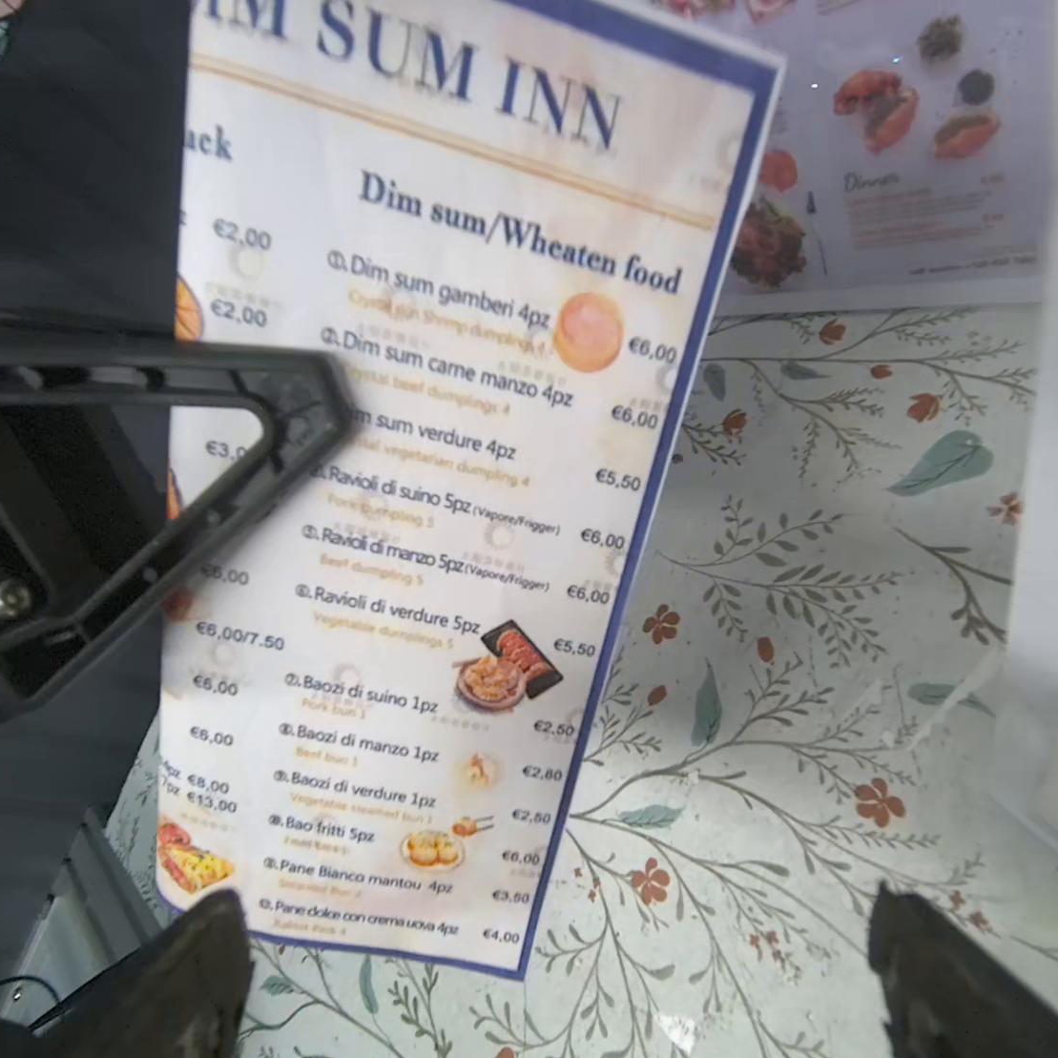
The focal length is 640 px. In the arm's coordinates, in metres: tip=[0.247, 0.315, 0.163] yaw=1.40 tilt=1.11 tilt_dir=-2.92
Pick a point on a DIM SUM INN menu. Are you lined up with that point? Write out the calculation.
DIM SUM INN menu: pixel (468, 176)
Spot straight below the gripper: (862, 943)
Offset right in the picture ≈ 0.006 m (measured parallel to the ground, though from here the point appears left of the landing spot)
Offset up in the picture ≈ 0.111 m
Picture right, in the arm's axes = (cos(yaw), sin(yaw)) = (cos(1.40), sin(1.40)) = (0.170, 0.985)
Picture up, in the arm's axes = (-sin(yaw), cos(yaw)) = (-0.985, 0.170)
Move = offset right × picture right + offset up × picture up = 0.006 × (0.170, 0.985) + 0.111 × (-0.985, 0.170) = (-0.108, 0.025) m
Goal = tip + move = (0.247, 0.315) + (-0.108, 0.025) = (0.139, 0.340) m
Distance to move = √((-0.108)² + 0.025²) = 0.111 m
Lined up (within 0.02 m)? 0.111 ≥ 0.02, so no
